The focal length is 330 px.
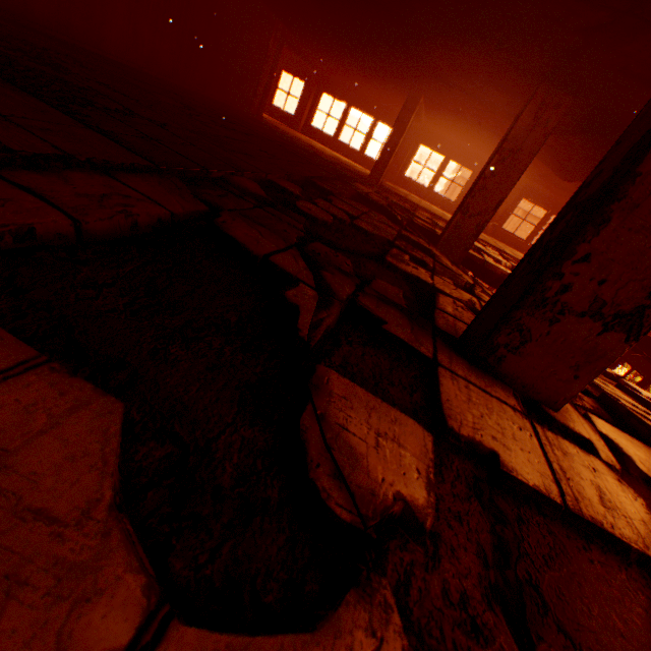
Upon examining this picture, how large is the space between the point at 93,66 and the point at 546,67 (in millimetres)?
6447

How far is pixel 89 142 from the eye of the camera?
202 cm

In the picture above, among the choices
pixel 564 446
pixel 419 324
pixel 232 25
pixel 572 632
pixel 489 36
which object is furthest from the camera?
pixel 232 25

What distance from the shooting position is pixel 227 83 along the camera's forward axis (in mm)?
9367

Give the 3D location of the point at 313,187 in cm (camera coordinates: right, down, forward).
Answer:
(-18, -211, 499)

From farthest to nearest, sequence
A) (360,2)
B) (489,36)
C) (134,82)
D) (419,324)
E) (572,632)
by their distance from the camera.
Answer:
(360,2) > (134,82) > (489,36) > (419,324) > (572,632)

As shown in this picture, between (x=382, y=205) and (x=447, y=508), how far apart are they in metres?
6.19

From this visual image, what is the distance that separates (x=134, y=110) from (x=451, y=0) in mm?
4243

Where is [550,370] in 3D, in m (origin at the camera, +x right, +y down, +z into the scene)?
(1.26, 0.25, 1.82)

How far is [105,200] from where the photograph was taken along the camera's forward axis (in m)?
1.57

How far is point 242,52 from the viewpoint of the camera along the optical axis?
9.27 meters

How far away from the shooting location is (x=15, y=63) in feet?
9.23

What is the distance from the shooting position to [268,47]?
10133 millimetres

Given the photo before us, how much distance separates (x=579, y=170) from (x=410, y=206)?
4.40m

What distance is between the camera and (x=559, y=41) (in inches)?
155

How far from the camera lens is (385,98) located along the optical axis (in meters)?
13.1

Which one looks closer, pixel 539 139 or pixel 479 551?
pixel 479 551

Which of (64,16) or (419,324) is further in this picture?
(64,16)

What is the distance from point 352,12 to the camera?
20.7ft

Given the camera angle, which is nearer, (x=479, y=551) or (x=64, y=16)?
(x=479, y=551)

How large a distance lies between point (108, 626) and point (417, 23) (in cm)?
769

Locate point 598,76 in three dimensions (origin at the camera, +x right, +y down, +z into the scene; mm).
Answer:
(3586, -3265, 4273)

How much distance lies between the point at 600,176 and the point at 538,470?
145cm
